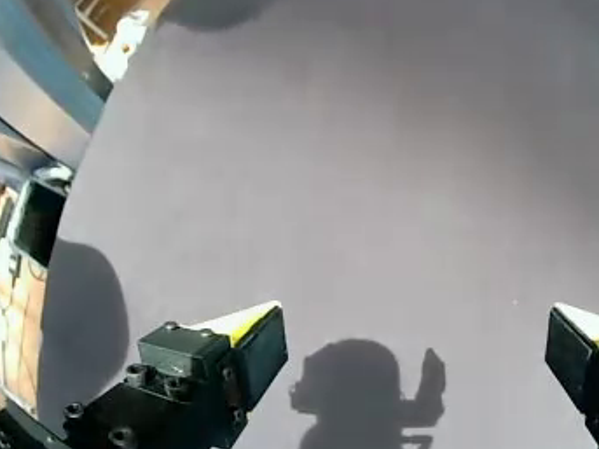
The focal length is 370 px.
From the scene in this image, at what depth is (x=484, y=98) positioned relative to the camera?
346mm

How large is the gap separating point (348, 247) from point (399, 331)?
0.089m

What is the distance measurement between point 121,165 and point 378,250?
0.292 m

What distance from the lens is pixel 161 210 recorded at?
36.1 centimetres

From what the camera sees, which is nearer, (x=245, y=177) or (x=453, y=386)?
(x=453, y=386)

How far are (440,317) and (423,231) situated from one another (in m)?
0.082

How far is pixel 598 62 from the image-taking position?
338 mm

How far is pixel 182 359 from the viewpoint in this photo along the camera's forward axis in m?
0.081

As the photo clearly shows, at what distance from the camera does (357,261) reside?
0.330 m

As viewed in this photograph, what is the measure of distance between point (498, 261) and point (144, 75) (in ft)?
1.471

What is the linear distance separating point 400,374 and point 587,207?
26.8 centimetres

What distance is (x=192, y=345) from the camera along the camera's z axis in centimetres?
8.7

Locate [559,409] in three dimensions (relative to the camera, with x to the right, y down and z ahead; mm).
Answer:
(241, 204, 272)

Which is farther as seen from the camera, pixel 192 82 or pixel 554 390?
pixel 192 82

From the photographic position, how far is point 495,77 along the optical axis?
350 millimetres

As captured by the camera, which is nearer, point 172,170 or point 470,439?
point 470,439

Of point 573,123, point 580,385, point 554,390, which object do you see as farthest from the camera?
point 573,123

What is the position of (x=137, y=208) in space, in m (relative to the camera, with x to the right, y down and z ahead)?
(-0.175, -0.011, 0.365)

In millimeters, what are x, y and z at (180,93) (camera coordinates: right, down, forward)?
(-143, -139, 387)

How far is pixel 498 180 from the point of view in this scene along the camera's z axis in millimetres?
327

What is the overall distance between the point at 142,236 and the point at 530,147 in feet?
1.378

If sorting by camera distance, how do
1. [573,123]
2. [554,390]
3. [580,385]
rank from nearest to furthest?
[580,385] < [554,390] < [573,123]

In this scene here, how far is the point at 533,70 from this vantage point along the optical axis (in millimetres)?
346
